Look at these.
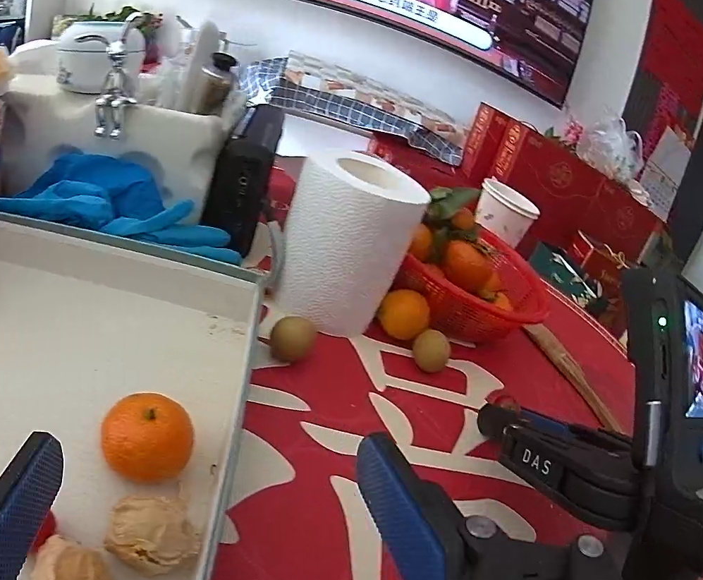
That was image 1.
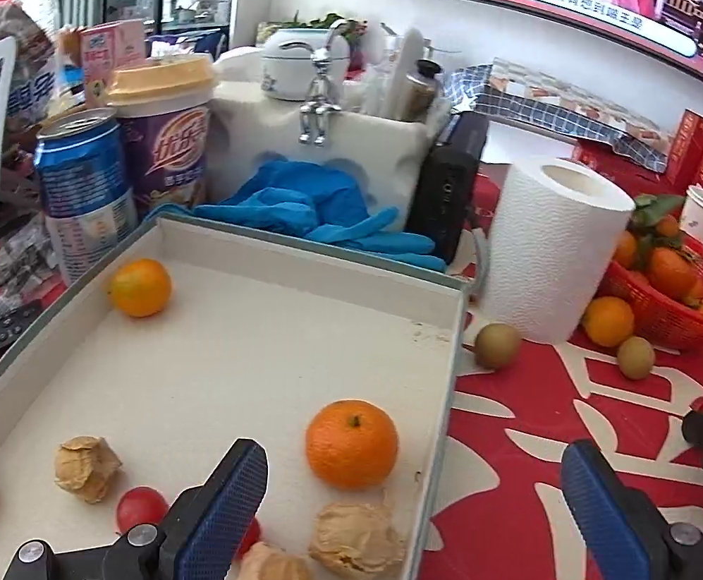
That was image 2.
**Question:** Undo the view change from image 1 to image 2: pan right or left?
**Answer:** right

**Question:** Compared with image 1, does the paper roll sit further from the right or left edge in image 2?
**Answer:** left

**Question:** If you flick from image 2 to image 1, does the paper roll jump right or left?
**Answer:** left

